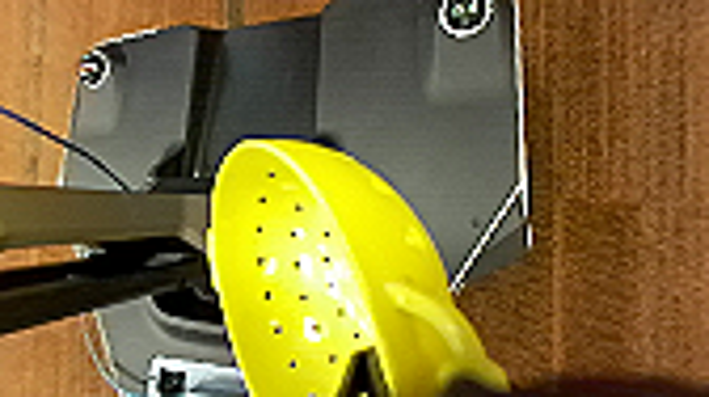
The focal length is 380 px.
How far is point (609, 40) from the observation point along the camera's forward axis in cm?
61.2

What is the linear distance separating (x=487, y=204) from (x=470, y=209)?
0.056 ft

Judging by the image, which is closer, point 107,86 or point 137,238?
point 137,238

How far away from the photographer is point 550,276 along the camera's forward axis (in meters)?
0.63

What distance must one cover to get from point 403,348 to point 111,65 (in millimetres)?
631

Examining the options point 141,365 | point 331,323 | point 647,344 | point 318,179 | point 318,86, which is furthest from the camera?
point 647,344

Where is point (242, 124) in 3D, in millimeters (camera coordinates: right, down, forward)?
(-154, -103, 527)

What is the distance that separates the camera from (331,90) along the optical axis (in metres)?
0.46

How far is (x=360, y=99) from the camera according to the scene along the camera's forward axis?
0.44 m

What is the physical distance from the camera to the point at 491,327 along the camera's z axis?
65.2 cm

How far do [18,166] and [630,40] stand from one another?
4.712 feet

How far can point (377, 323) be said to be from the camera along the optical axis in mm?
110

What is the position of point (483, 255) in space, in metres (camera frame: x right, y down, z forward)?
(0.132, 0.058, 0.389)

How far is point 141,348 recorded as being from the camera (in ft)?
1.71

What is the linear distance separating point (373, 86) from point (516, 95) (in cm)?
15.5

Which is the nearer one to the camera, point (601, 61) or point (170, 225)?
point (170, 225)

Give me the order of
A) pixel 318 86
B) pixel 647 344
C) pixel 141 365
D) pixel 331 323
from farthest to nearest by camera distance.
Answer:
pixel 647 344
pixel 141 365
pixel 318 86
pixel 331 323

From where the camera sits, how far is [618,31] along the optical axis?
0.61m

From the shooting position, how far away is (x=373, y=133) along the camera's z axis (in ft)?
1.43

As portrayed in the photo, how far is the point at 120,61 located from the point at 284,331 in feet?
1.83

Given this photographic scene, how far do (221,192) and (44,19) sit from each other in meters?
1.23

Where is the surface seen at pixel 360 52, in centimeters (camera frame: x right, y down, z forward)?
(0.8, -17.2, 44.9)

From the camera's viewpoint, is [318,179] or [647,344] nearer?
[318,179]
